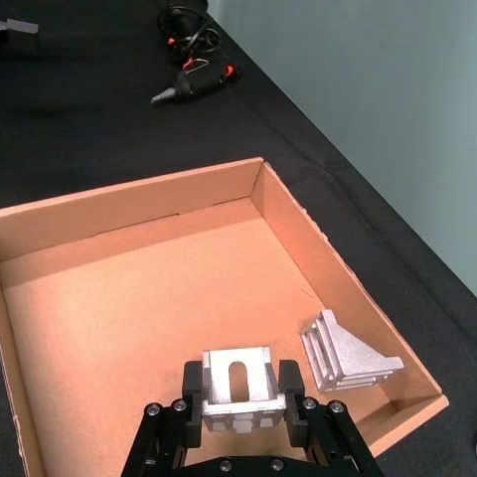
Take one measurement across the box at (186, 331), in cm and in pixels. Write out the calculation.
Physical size ~ 20.9 cm
Edge pixels: (3, 368), (367, 295)
Apparent size = sqrt((367 - 3)**2 + (368 - 295)**2) = 371 px
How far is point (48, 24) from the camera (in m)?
0.43
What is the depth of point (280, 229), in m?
0.30
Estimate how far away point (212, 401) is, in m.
0.15
